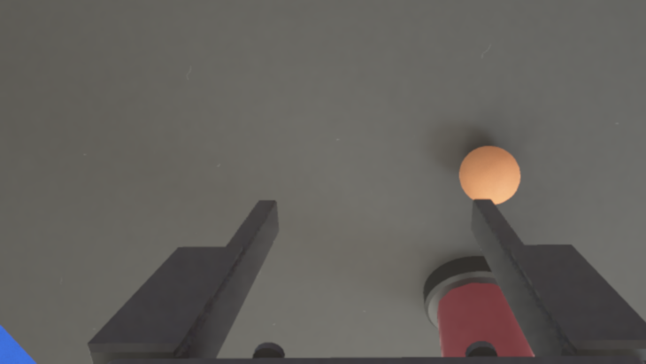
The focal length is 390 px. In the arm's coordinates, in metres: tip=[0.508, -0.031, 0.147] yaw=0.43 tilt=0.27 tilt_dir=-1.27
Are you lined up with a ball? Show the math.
Ball: pixel (489, 174)
Where the gripper would land: (381, 75)
Gap right in the picture ≈ 0.069 m
Gap up in the picture ≈ -0.053 m
Picture right, in the arm's axes = (cos(yaw), sin(yaw)) = (cos(0.43), sin(0.43)) = (0.909, 0.417)
Picture up, in the arm's axes = (-sin(yaw), cos(yaw)) = (-0.417, 0.909)
Move = gap right · picture right + gap up · picture up = 0.069 · (0.909, 0.417) + (-0.053) · (-0.417, 0.909) = (0.085, -0.019) m
New position = tip + move = (0.508, -0.031) + (0.085, -0.019) = (0.593, -0.050) m
Length of the move = √(0.085² + (-0.019)²) = 0.087 m
Lined up (within 0.02 m)? 0.087 ≥ 0.02, so no
